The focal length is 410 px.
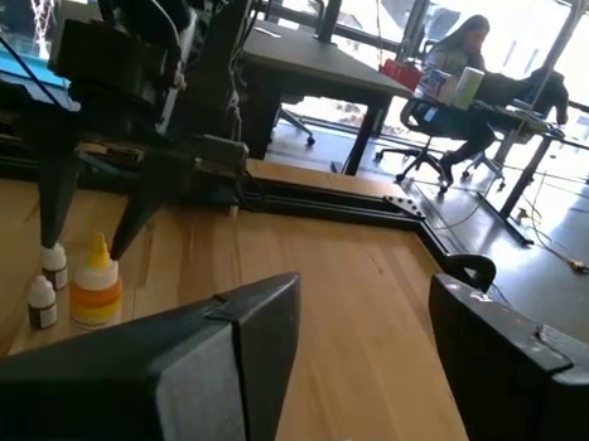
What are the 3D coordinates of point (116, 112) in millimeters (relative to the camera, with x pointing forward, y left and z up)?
(287, 119, 73)

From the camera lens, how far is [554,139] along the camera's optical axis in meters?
2.582

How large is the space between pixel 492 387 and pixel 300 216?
56.8 centimetres

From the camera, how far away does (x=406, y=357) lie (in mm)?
435

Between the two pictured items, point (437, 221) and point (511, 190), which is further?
point (511, 190)

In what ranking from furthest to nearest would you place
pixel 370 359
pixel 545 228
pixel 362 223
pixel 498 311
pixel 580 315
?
1. pixel 545 228
2. pixel 580 315
3. pixel 362 223
4. pixel 370 359
5. pixel 498 311

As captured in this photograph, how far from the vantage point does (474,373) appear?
0.077m

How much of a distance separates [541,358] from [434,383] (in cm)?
39.9

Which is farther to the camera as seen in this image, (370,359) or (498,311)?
(370,359)

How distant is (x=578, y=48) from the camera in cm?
365.1

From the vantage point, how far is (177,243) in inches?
19.93

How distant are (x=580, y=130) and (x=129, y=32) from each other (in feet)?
16.685

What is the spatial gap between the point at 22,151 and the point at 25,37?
10.468 ft

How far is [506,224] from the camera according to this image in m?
3.028

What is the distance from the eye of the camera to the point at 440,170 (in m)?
3.263

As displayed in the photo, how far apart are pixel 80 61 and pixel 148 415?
0.256m

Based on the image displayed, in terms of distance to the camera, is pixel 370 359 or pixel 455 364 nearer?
pixel 455 364

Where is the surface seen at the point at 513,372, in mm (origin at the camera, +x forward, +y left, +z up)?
(63, -36, -25)

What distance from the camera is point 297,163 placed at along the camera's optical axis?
9.108 feet

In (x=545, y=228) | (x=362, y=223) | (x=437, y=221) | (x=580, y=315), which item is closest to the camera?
(x=362, y=223)

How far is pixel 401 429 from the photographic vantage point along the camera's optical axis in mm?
359

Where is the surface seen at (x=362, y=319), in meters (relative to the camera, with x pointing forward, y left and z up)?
(0.472, -0.080, -0.116)

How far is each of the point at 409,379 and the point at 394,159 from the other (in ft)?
10.760
